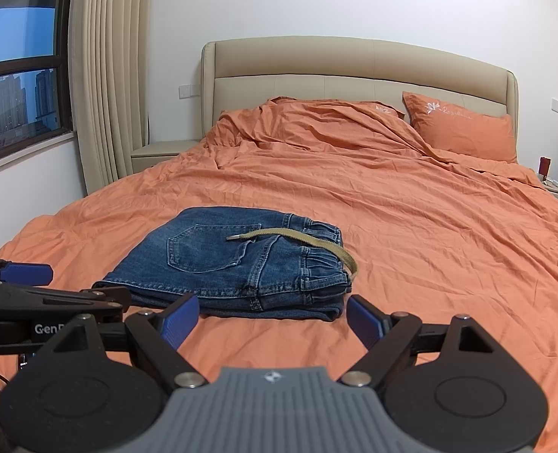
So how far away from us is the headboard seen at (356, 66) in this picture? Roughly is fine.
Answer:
Approximately 133 centimeters
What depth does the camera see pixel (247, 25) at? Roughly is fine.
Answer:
Approximately 139 centimeters
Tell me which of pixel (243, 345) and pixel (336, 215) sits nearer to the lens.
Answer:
Pixel (243, 345)
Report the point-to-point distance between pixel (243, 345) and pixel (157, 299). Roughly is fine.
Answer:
Approximately 13 centimeters
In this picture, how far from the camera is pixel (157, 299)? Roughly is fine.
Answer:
Approximately 32 centimeters
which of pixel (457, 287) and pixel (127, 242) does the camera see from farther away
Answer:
Pixel (127, 242)
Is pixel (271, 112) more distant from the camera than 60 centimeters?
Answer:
Yes
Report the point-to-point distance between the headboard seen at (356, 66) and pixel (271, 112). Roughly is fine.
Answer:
Approximately 58 centimeters
